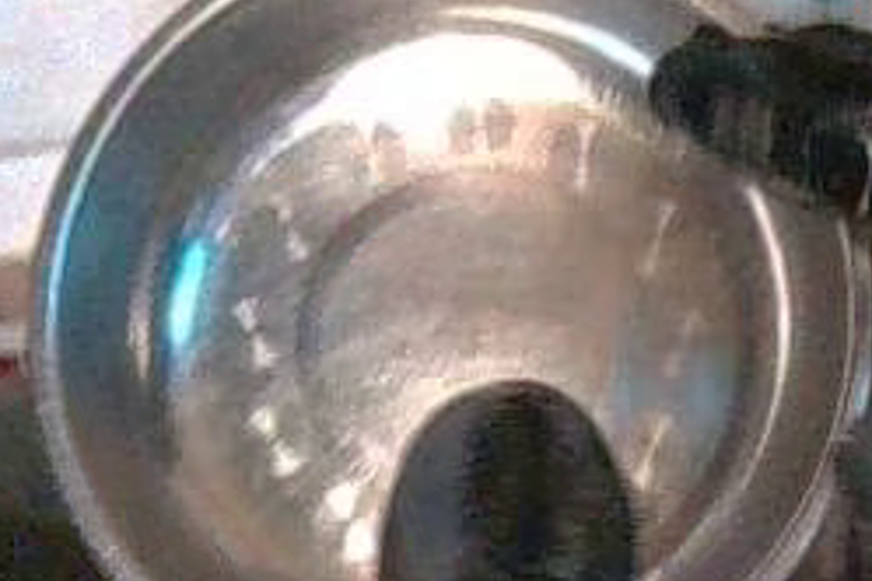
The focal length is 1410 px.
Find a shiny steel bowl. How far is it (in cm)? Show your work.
Position in the image: (376, 187)
Edge pixels: (37, 352), (862, 269)
Apparent size = √((862 − 37)² + (352 − 269)²) = 829 px
Actual size ≈ 14.5 cm
Depth = focal length × actual size / apparent size = 1410 × 14.5 / 829 = 24.7 cm
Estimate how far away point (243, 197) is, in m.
0.257
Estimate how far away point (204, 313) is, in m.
0.257
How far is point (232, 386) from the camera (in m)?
0.257
